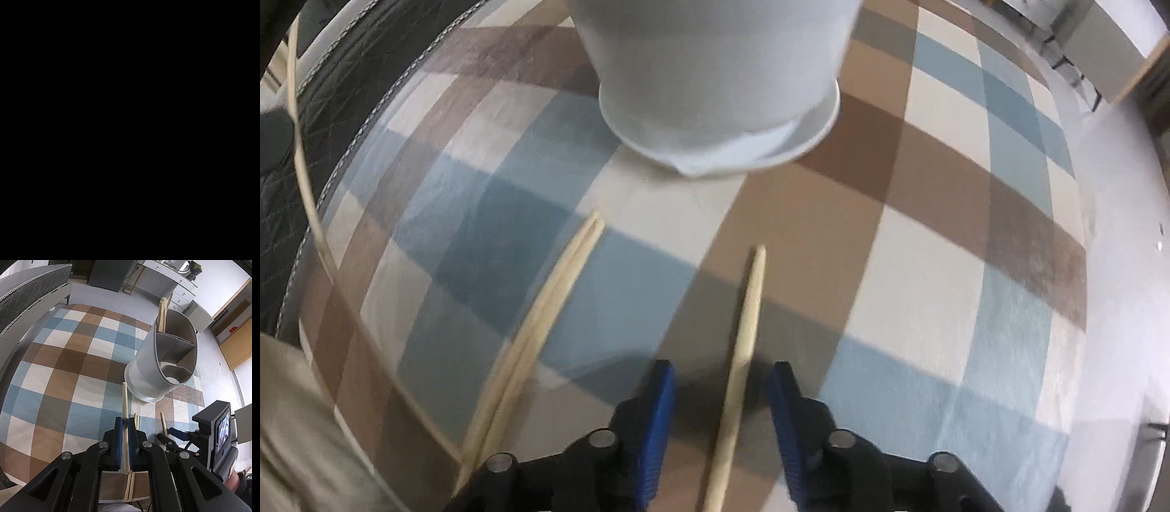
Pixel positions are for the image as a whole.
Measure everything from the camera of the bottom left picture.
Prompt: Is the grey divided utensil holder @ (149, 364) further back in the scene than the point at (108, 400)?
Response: no

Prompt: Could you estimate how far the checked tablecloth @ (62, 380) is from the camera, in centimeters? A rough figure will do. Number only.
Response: 23

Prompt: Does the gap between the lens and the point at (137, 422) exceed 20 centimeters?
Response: yes

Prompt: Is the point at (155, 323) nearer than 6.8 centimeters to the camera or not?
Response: no

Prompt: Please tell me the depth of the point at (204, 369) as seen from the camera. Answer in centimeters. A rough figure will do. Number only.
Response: 125

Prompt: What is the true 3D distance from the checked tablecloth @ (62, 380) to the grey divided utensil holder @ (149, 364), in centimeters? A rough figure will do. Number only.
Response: 18

